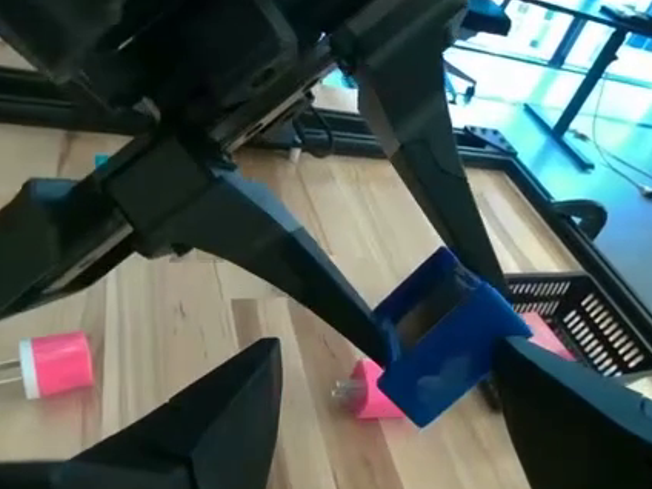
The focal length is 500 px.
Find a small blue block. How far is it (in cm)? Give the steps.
Pixel: (452, 312)
Endpoints: (380, 387), (490, 286)
Size in the image = sqrt((490 - 380)^2 + (387 - 286)^2) = 149 px
True size: about 3.4 cm
Depth = focal length * true size / size in the image = 500 * 3.4 / 149 = 11.4 cm
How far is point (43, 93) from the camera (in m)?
0.498
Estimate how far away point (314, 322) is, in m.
0.400
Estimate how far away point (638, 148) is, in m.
3.444
